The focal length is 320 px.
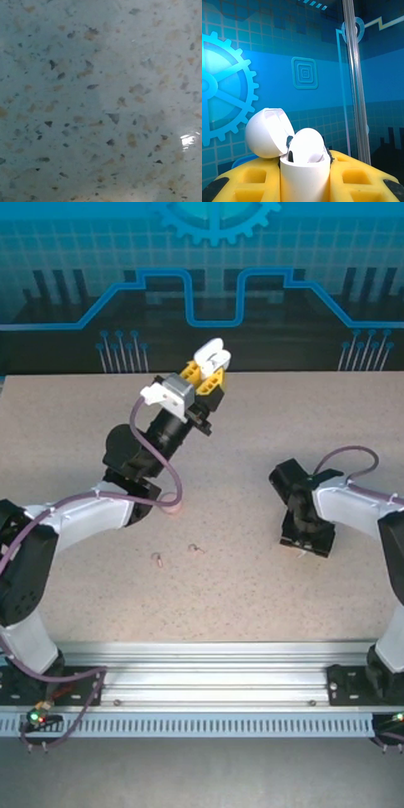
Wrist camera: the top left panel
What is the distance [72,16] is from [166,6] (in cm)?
2.3

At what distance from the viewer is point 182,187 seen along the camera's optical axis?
0.094m

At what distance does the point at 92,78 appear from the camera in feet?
0.268

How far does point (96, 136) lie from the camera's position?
0.086 metres

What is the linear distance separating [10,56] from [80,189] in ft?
0.137

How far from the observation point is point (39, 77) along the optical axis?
0.079 metres

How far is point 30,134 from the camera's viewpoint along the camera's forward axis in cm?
8.3

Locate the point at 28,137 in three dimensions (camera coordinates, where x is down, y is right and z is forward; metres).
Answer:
(0.010, -0.019, 0.083)

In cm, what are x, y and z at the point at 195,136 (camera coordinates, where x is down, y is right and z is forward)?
(1.0, 2.6, 9.0)

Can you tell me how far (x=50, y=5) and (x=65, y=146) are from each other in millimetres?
37

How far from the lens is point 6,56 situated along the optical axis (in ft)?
0.252

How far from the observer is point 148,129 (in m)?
0.087

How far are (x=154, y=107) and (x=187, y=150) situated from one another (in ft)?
0.055

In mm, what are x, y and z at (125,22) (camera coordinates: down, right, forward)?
(-19, 6, 79)

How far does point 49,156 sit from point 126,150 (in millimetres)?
21

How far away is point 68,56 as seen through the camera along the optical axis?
0.079m

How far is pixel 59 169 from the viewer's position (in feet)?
0.283
